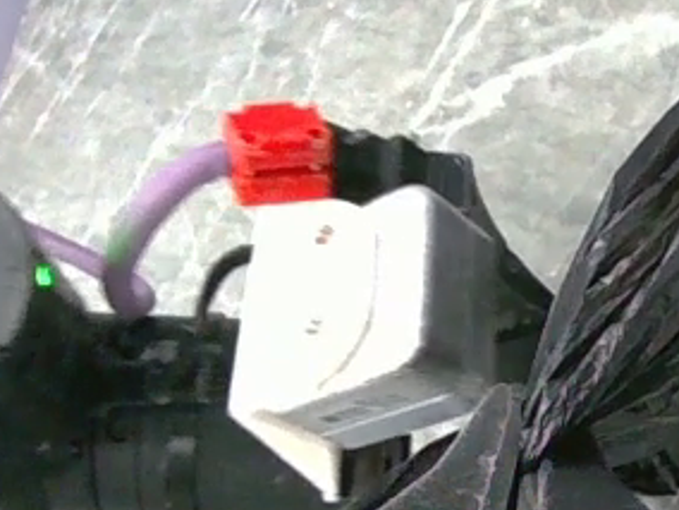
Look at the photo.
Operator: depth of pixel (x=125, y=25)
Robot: 63.9 cm, roughly.
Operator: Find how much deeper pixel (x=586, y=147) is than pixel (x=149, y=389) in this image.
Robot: That's about 12.7 cm.
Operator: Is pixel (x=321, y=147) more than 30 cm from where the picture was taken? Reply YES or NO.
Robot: NO
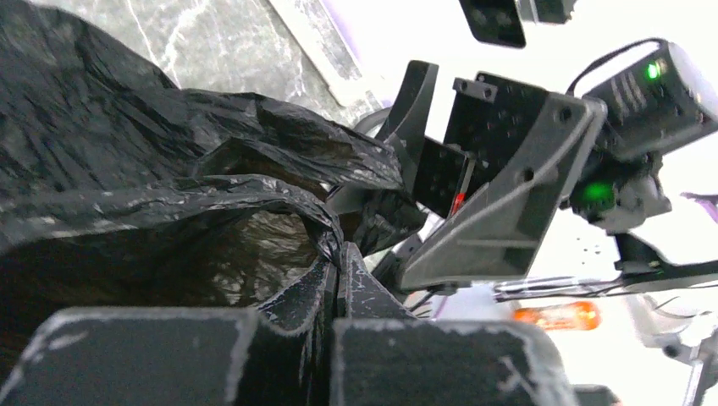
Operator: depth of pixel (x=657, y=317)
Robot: 75.2 cm, roughly.
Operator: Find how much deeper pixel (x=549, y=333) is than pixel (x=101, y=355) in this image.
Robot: That's about 89.6 cm.
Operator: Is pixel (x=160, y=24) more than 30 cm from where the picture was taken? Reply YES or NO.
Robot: YES
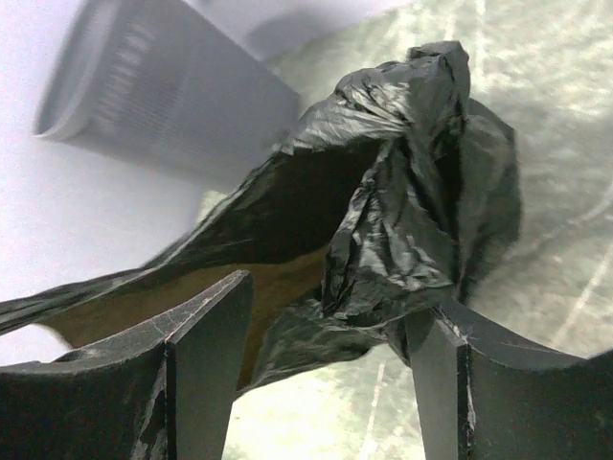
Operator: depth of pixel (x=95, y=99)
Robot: 48.8 cm, roughly.
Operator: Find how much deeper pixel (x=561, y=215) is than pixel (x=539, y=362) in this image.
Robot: That's about 29.2 cm.
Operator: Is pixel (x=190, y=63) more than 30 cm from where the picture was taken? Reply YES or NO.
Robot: YES
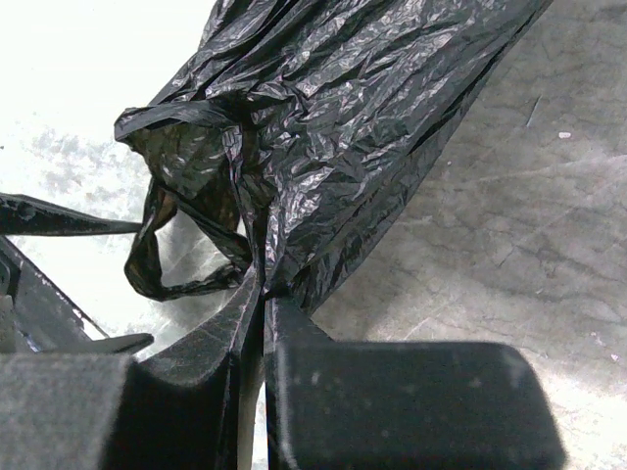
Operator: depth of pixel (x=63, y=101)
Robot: 35.1 cm, roughly.
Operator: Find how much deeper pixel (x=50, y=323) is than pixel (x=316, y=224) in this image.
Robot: That's about 22.8 cm.
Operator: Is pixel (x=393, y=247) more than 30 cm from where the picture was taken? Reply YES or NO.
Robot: NO
